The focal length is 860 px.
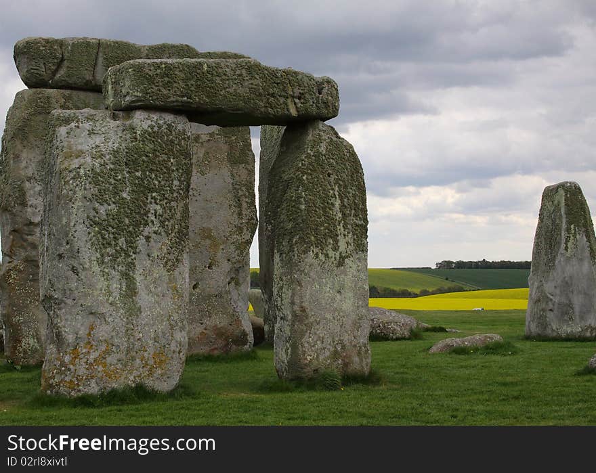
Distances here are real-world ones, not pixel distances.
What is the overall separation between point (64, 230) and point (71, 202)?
0.34 metres

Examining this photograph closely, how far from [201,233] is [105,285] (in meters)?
6.45

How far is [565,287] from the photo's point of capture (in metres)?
19.4

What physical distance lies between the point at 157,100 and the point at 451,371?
20.7 ft

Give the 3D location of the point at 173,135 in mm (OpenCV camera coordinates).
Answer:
(-1604, -1295, 10984)

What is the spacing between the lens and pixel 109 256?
10.3m

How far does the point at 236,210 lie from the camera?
17.0 m

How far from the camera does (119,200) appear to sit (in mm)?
10430

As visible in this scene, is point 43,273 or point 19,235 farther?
point 19,235

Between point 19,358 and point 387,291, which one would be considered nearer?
point 19,358

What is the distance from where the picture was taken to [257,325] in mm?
19703

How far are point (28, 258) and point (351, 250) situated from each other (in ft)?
22.8

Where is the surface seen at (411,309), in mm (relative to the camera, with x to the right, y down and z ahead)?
(4308, 2778, 32500)

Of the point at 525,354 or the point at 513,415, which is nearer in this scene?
the point at 513,415

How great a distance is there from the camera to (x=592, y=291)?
765 inches

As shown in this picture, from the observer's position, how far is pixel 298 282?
11.5m

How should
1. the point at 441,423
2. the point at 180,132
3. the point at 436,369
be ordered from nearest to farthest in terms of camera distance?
the point at 441,423, the point at 180,132, the point at 436,369

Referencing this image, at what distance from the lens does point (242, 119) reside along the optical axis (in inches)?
464

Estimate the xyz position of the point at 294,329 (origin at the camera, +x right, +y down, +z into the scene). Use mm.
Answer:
(-50, 1261, 11547)

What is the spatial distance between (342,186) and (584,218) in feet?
31.6

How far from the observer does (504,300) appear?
38781mm

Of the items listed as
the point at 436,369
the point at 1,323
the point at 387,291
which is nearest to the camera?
the point at 436,369
